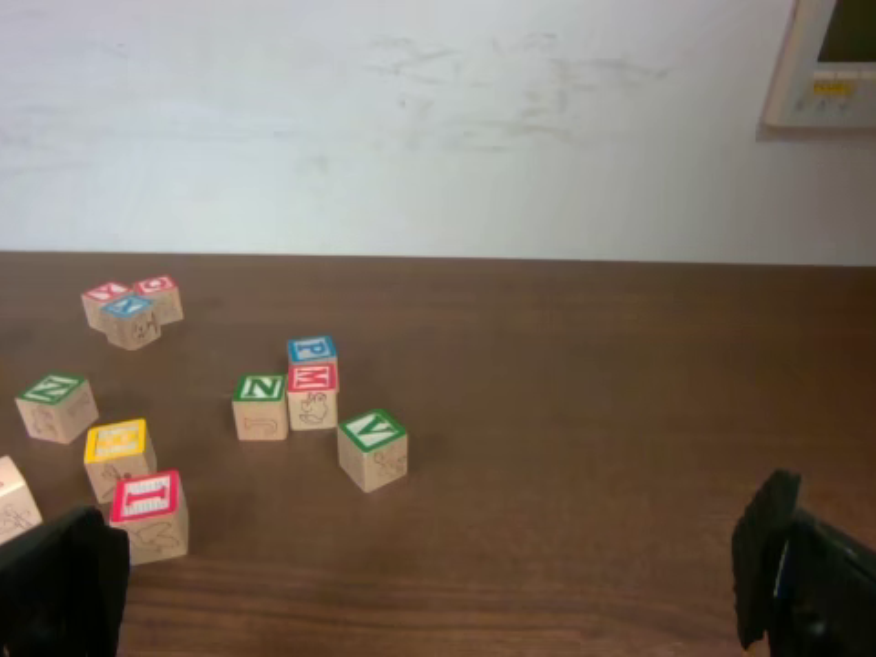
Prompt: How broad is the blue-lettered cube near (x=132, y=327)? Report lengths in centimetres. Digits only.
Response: 3.9

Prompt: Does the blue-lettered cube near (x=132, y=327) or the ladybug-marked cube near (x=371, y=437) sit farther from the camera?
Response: blue-lettered cube

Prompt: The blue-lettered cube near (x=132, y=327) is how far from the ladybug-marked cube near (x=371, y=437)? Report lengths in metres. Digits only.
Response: 0.237

